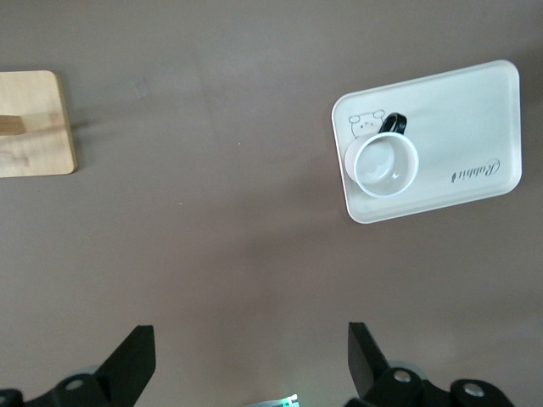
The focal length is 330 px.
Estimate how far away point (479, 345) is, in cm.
65.2
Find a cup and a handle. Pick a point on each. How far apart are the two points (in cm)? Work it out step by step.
Cup: pixel (382, 161), depth ≈ 55.6 cm
Handle: pixel (394, 123), depth ≈ 52.6 cm
Difference across the image ≈ 5.8 cm
Depth difference = 55.6 - 52.6 = 3.0 cm
Straight-line distance = √(difference across the image² + depth difference²) = √(5.8² + 3.0²) = 6.5 cm
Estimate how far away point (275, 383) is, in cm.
65.9
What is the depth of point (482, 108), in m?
0.539
